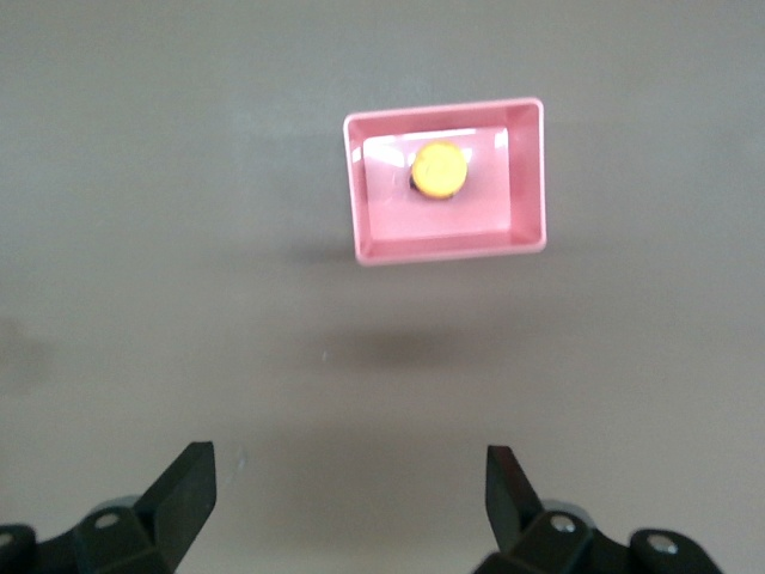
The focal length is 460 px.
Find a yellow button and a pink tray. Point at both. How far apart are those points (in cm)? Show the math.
Yellow button: at (439, 168), depth ≈ 32.7 cm
Pink tray: at (495, 218), depth ≈ 41.4 cm
Difference across the image ≈ 6.4 cm
Depth difference = 41.4 - 32.7 = 8.7 cm
Straight-line distance = √(difference across the image² + depth difference²) = √(6.4² + 8.7²) = 10.8 cm
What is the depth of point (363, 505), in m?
0.475
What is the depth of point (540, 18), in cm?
38.0
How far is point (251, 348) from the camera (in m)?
0.441
